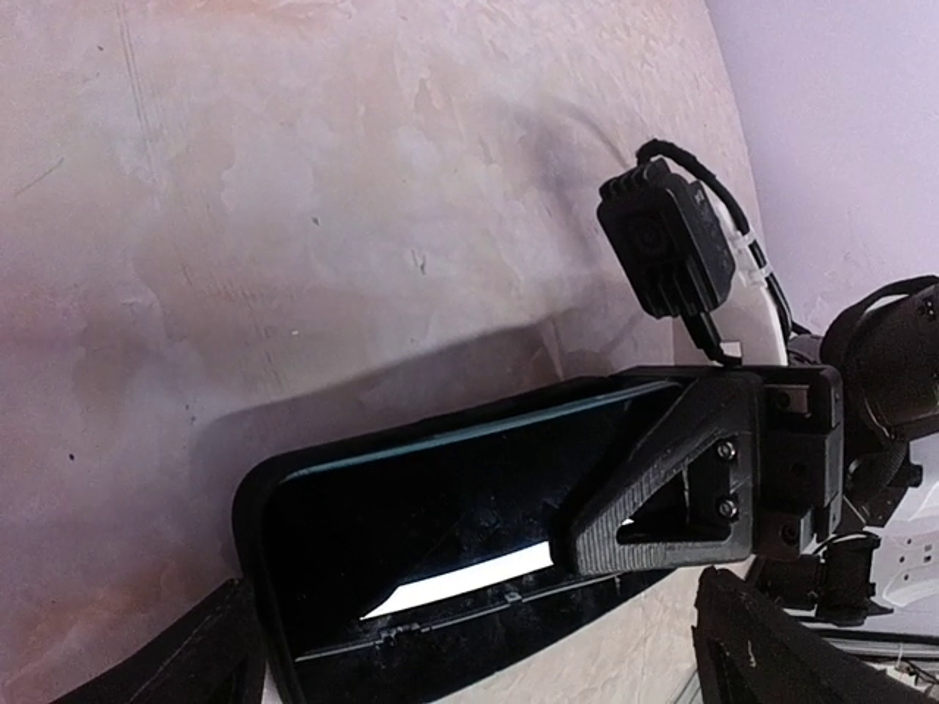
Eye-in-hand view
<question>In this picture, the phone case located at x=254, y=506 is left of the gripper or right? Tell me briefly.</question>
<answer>That's left.</answer>
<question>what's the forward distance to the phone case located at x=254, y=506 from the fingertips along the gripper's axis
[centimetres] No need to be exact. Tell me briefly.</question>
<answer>1 cm in the pointing direction.</answer>
